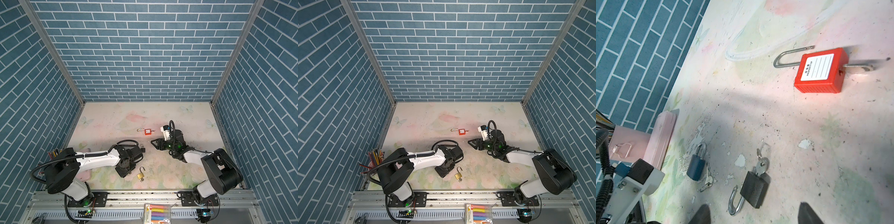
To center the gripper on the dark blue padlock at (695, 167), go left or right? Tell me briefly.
Going by the photo, left.
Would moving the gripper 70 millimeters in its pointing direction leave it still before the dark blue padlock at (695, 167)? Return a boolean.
True
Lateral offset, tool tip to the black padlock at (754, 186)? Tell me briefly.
5 millimeters to the right, roughly.
